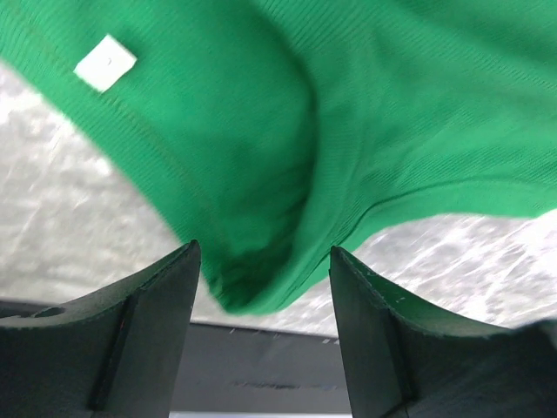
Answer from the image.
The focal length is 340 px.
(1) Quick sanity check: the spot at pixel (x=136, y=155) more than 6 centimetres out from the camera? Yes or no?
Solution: Yes
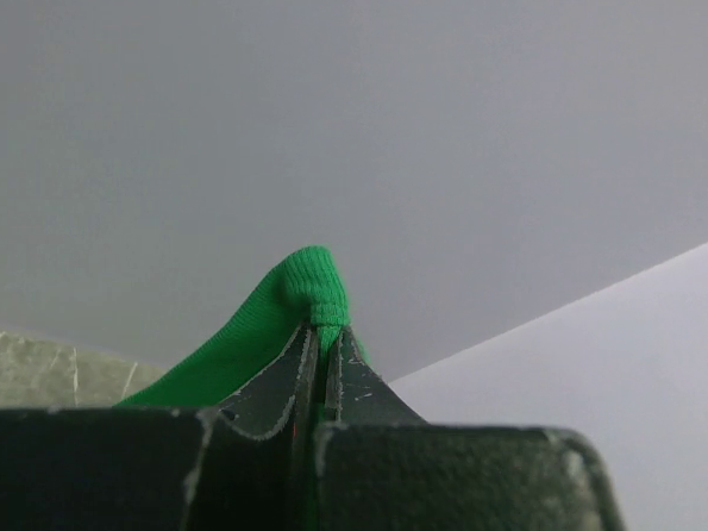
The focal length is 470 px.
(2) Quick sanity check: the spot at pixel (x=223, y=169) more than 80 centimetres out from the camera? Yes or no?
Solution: No
